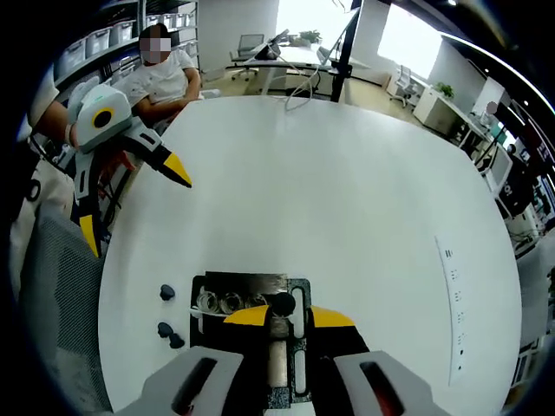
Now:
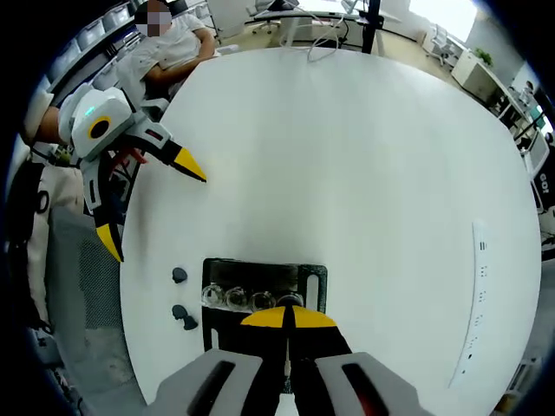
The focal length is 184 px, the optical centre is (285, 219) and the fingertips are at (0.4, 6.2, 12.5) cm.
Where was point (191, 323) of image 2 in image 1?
[176, 340]
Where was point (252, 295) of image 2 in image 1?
[247, 299]
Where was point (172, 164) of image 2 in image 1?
[160, 169]
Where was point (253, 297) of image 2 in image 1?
[247, 301]
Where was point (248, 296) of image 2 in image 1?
[244, 300]
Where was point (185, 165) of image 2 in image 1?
[173, 169]
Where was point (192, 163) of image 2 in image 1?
[181, 168]
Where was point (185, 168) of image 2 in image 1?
[173, 172]
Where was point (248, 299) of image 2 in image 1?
[244, 302]
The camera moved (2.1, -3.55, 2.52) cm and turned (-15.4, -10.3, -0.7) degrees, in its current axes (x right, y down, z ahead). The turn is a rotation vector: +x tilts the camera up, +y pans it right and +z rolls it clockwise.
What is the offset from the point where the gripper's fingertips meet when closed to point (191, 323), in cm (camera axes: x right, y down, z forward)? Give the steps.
In image 1: (176, 340)
Lens distortion: too large to triangulate
Estimated depth ≈ 17.2 cm
Right of the camera ≈ -11.2 cm
Down from the camera ≈ 12.4 cm
From the fingertips = (right, down, depth) - fingertips = (-11.2, 12.4, 17.2) - (0.4, 6.2, 12.5) = (-11.6, 6.2, 4.7) cm
Between the fingers? no
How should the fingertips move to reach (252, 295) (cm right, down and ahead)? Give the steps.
In image 1: (247, 299)
Lens distortion: small
Corrected for the turn = (247, 299) rotated by (15.4, 10.3, 0.7) degrees = (282, 244)
Shift in y = 244 - 295 = -51 px
Pixels from centre = 244 - 219 = 25 px
Depth = (focal length * move down - pixels from centre * move ahead) / shift = (184 * (-3.55) - 25 * 2.52) / (-51) = (-653.2 - 63) / (-51) = -716.2 / (-51) = 14.0 cm
Right of the camera ≈ -2.7 cm
Down from the camera ≈ 6.2 cm
From the fingertips = (right, down, depth) - fingertips = (-2.7, 6.2, 14.0) - (0.4, 6.2, 12.5) = (-3.1, 0.0, 1.5) cm
Between the fingers? maybe
